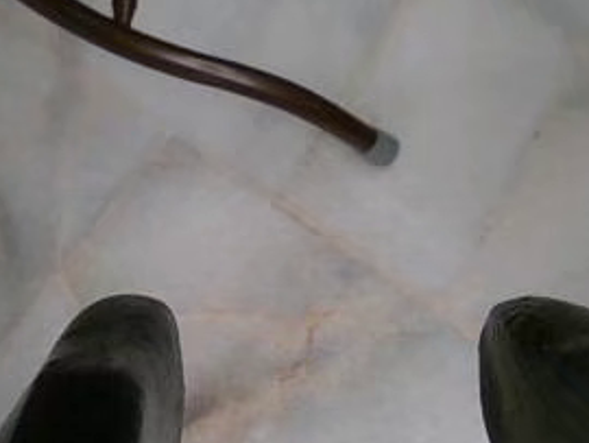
Question: Say how far the point at (90, 204) is from the point at (107, 158). [centimetres] A rough figure will do.
Answer: 4 centimeters.

Question: What distance is the point at (88, 199) from the camera at (centimetres)? A rough figure will do.
Answer: 70 centimeters.

Question: Measure the point at (476, 230) to the point at (448, 328), straight line. [centimetres] A rough figure will do.
Answer: 8 centimeters.

Question: camera to the point at (90, 204) distance pls
[centimetres] A rough figure will do.
Answer: 70 centimeters.

